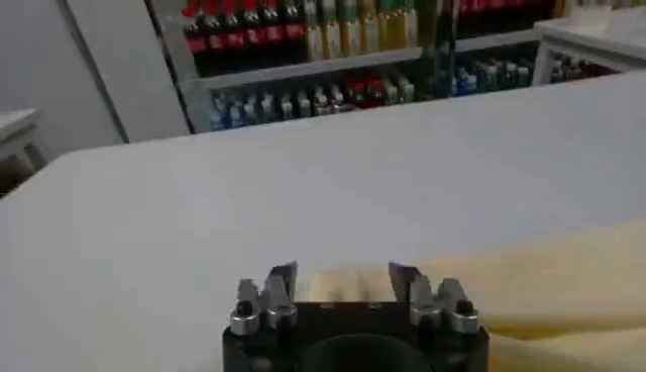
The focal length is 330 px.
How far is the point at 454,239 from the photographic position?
309 millimetres

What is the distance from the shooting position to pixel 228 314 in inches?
10.52

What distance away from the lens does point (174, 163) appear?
511 millimetres

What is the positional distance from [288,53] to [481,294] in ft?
3.959

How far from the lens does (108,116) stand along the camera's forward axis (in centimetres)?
187.6

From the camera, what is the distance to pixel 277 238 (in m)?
0.340

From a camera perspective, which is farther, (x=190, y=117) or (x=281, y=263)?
(x=190, y=117)

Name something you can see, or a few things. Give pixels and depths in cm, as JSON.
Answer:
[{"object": "shirt", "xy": [545, 273], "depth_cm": 26.6}]

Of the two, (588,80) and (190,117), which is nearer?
(588,80)

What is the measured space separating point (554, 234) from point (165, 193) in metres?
0.444

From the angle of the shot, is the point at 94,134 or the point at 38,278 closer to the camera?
the point at 38,278

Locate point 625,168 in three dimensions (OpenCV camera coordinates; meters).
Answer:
(0.337, -0.025, 0.370)

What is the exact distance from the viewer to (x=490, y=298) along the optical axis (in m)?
0.251

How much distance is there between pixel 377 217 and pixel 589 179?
23.8 cm

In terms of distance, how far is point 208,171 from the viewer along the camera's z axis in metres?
0.476

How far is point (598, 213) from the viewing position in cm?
31.4

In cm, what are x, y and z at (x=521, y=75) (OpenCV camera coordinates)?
(80.7, -47.0, 135.1)

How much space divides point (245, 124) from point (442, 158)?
1071mm
